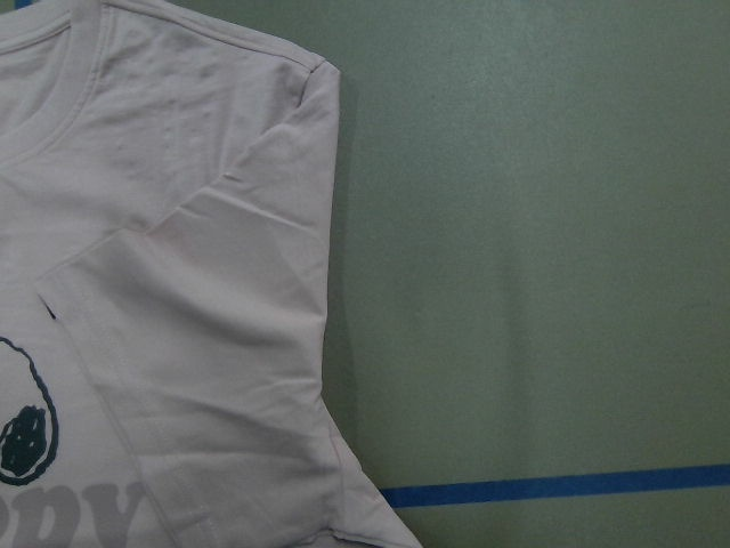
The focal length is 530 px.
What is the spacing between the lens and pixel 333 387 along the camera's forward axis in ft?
0.879

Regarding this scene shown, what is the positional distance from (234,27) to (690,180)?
25.2cm

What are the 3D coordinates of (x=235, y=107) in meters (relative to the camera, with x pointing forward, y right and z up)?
(0.284, -0.070, 0.088)

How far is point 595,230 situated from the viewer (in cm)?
26.6

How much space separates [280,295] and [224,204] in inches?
2.26

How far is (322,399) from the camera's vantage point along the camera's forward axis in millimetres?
268

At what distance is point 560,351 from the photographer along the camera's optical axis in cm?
26.1

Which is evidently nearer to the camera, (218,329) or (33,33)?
(218,329)

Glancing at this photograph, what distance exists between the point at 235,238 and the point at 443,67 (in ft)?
0.464

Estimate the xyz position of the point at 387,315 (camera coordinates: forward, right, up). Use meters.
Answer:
(0.269, 0.011, -0.022)

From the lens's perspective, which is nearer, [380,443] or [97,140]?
[380,443]

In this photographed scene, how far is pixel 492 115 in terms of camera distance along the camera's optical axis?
27.5cm

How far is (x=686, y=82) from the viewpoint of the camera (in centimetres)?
26.9

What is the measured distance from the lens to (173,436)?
0.267 m

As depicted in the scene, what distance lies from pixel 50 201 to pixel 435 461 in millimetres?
246

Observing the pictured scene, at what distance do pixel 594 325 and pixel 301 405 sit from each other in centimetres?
15.0

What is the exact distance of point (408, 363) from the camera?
10.48 inches

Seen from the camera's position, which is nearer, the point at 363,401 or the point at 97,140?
the point at 363,401

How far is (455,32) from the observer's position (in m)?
0.280

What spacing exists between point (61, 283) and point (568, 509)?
28.4cm

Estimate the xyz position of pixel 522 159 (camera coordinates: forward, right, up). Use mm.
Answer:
(272, 81, 58)
